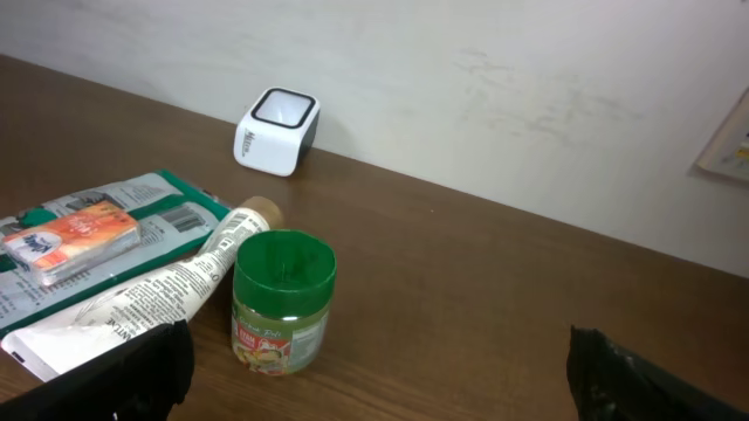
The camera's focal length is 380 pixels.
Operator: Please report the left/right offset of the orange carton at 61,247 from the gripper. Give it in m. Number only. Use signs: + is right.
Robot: -0.230
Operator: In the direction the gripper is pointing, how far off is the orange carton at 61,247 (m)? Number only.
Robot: 0.167
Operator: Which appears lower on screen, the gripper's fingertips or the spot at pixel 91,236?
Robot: the gripper's fingertips
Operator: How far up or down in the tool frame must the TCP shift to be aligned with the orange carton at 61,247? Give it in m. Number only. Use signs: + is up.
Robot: -0.070
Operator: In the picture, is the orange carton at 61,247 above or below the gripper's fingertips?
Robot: above
